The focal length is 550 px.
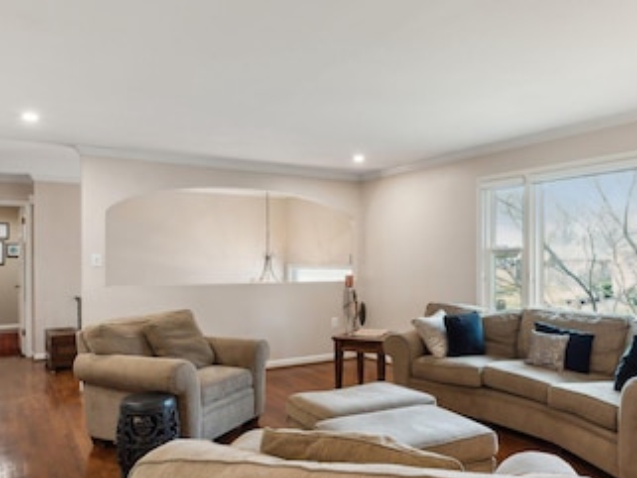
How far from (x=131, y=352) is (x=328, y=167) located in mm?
3414

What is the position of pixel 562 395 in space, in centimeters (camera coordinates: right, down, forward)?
(149, 96, 326)

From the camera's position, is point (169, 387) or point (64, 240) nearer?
point (169, 387)

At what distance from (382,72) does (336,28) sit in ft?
2.15

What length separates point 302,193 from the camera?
6.55 metres

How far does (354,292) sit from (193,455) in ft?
18.5

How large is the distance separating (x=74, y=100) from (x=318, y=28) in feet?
6.61

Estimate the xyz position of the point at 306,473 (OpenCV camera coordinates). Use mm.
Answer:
(-23, 476, 1095)

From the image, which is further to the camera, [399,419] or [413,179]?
[413,179]

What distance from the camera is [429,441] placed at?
2498 mm

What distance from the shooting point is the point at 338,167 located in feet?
21.3

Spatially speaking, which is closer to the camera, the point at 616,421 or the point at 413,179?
the point at 616,421

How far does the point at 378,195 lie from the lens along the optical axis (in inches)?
264

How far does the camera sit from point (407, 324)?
6.26m

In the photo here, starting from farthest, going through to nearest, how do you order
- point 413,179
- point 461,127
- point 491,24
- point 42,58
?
1. point 413,179
2. point 461,127
3. point 42,58
4. point 491,24

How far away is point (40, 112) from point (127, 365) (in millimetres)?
2003

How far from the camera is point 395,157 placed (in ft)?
19.1

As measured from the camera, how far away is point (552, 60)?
303 cm

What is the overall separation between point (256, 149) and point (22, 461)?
3.25m

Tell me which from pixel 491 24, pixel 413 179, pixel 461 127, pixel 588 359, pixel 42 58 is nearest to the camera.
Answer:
pixel 491 24

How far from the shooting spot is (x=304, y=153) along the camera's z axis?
5.62 m

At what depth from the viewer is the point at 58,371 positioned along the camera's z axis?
608 centimetres

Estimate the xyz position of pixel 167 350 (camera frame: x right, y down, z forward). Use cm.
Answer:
(-108, 81, 397)
